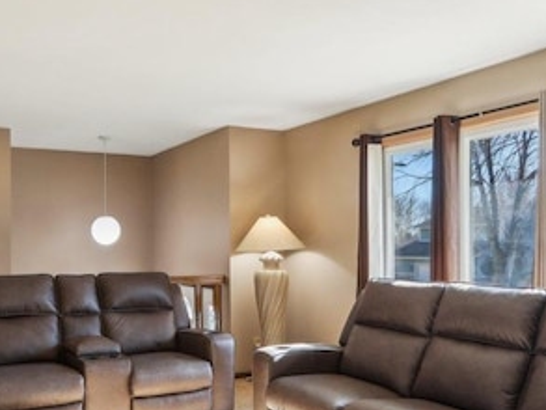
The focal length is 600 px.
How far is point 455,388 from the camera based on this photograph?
3.10 m

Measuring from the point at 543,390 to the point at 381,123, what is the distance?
2.78 meters

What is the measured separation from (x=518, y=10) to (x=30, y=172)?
5566 mm

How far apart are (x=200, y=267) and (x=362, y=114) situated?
2358 millimetres

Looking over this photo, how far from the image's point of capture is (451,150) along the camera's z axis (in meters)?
4.44

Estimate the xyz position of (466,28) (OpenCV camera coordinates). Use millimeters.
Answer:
(1041, -956, 3516)

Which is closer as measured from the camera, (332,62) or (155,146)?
(332,62)

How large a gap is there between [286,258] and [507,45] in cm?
291

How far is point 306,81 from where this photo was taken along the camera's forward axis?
14.7 ft

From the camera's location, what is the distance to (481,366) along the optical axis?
306cm

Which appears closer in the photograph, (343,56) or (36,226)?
(343,56)

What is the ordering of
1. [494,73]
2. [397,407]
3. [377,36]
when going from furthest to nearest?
1. [494,73]
2. [377,36]
3. [397,407]

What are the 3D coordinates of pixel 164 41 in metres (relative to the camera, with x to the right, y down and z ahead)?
(-0.64, -0.94, 3.50)

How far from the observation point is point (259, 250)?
5.50 m

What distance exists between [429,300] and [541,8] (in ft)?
5.34

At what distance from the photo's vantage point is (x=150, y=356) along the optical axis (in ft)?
13.8

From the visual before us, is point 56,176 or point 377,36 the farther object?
point 56,176

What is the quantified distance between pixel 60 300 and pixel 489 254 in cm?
308

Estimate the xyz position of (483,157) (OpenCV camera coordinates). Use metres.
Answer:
(1.46, -0.32, 4.49)

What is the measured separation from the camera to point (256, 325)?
597 centimetres

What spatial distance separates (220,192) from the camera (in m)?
5.99

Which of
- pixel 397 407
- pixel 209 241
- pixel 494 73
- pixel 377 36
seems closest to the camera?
pixel 397 407

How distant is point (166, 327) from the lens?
4.56 meters
